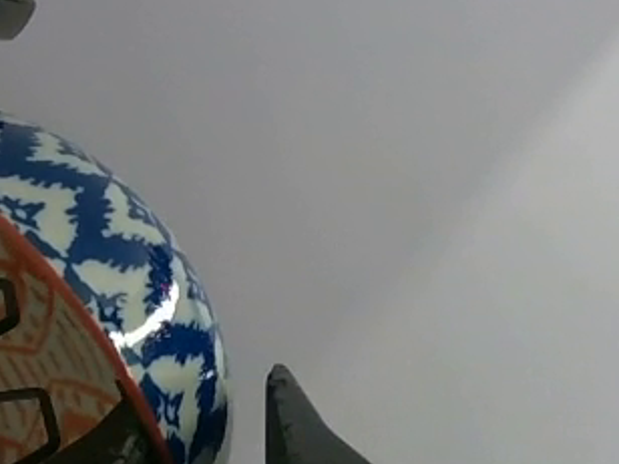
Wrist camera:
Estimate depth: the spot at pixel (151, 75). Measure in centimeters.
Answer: Roughly 74.7cm.
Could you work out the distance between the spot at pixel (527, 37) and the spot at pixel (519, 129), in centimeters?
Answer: About 10.3cm apart.
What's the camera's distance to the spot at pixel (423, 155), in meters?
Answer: It's 0.893m away.
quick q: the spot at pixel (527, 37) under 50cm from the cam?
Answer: No
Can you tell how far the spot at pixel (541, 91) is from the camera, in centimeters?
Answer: Around 94.7cm.
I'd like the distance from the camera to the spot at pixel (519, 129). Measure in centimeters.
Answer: I'd say 94.4cm.
